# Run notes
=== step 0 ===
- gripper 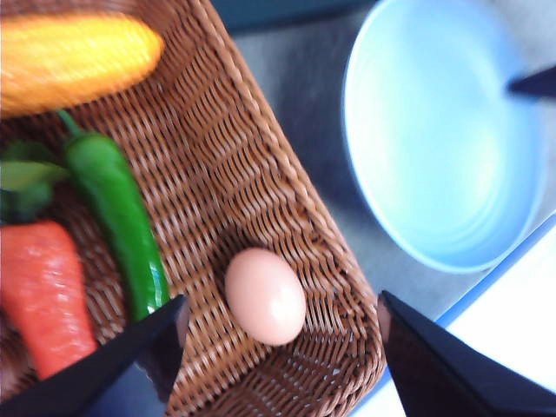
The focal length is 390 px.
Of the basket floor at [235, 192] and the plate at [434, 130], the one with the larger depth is the plate.
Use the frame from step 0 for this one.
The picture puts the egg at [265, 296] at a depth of 23 centimeters.
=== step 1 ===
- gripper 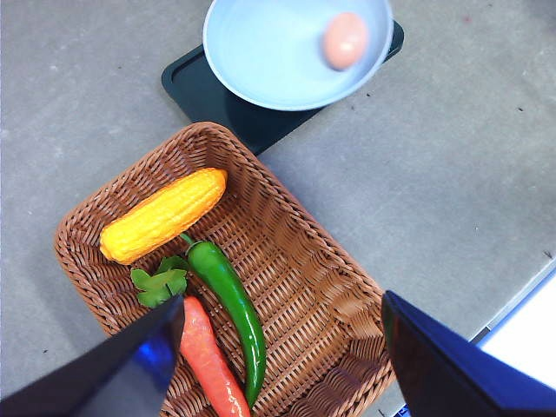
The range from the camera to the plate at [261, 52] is 48 centimeters.
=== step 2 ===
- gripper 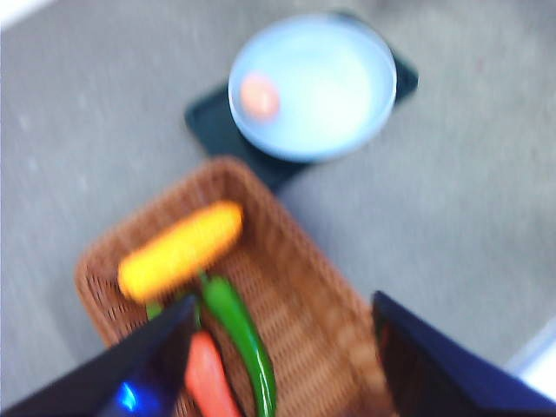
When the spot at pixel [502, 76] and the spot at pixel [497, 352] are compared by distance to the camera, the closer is the spot at pixel [497, 352].
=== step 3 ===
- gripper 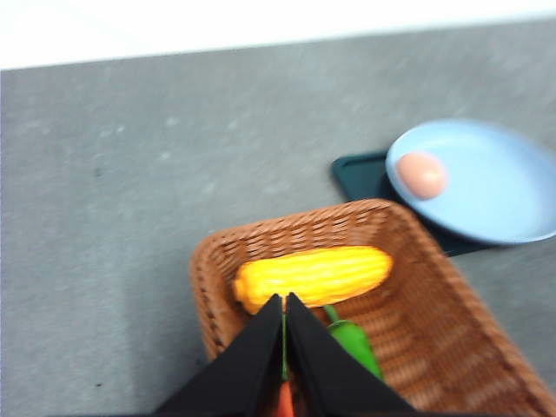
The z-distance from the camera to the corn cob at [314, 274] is 31 centimeters.
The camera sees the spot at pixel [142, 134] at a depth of 53 centimeters.
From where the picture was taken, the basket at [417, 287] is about 33 centimeters away.
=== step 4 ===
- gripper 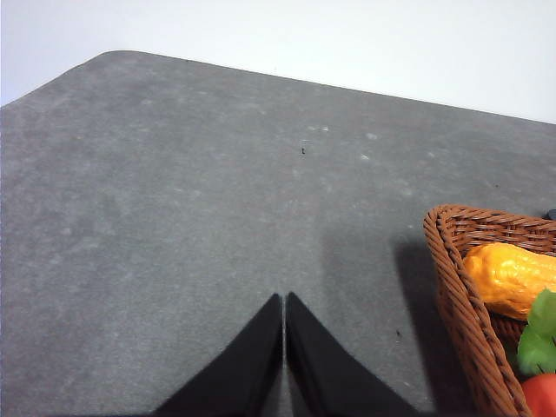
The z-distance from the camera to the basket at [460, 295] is 22 centimeters.
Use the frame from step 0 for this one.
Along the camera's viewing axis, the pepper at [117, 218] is 21 centimeters out.
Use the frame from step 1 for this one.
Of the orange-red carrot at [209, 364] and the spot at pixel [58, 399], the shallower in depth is the spot at pixel [58, 399].
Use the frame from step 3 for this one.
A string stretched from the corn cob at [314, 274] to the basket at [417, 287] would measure 9 centimeters.
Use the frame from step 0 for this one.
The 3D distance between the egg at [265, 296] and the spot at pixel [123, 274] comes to 8 centimeters.
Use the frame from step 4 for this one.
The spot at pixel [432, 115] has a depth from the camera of 68 centimeters.
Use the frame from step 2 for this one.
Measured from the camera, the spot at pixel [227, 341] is 38 centimeters away.
